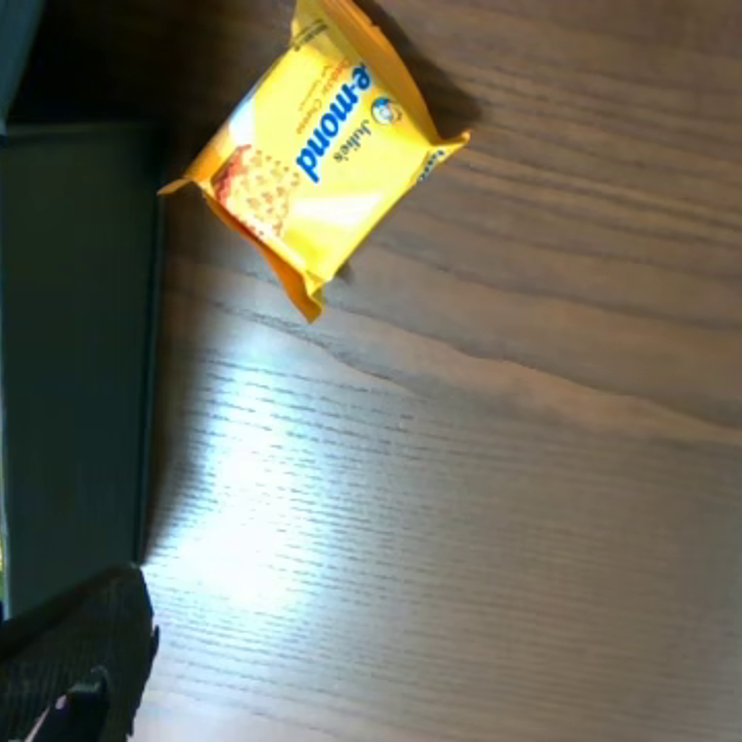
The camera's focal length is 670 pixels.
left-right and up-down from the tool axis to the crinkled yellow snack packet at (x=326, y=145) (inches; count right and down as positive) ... -1.6, -2.0
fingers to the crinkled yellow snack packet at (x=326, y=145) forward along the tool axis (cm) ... 12.5
